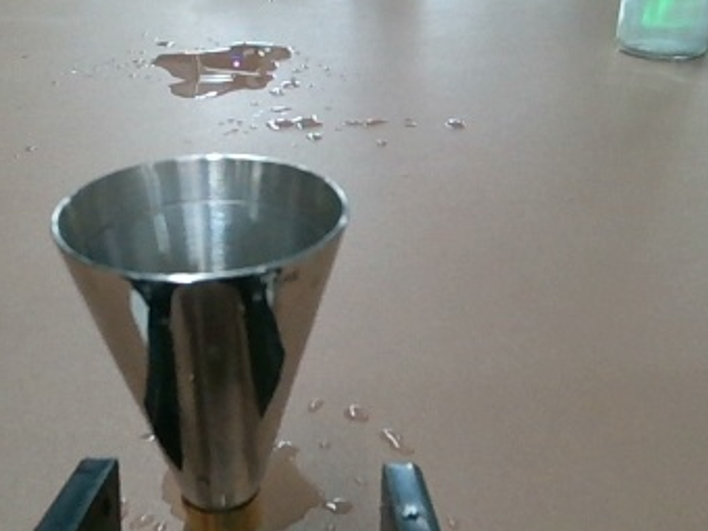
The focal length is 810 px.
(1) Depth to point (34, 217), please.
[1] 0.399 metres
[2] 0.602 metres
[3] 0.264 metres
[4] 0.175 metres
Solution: [1]
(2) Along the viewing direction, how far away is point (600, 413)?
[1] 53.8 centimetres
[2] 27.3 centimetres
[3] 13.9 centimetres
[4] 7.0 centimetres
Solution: [2]
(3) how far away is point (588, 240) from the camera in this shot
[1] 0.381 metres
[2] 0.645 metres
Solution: [1]
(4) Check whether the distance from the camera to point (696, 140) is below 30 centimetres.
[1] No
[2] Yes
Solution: [1]
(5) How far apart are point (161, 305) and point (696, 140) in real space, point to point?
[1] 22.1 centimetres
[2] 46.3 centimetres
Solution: [2]
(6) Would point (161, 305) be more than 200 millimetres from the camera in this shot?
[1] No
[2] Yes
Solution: [1]
